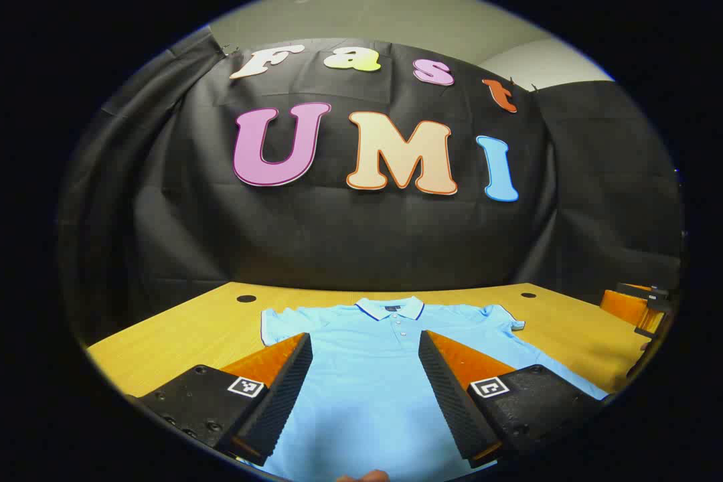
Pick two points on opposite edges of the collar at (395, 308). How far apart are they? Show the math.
Real span ≈ 15.3 cm
Edges: (359, 308), (423, 308)
Span in the image = 423 − 359 = 64 px
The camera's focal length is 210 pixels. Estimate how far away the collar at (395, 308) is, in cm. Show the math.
Depth = focal length × real span / span in the image = 210 × 15.3 / 64 = 50.2 cm
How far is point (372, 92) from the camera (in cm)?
56.3
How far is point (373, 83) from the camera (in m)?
0.561
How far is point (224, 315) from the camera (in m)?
0.376
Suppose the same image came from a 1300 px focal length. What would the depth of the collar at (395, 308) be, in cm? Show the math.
Depth = focal length × real span / span in the image = 1300 × 15.3 / 64 = 310.8 cm
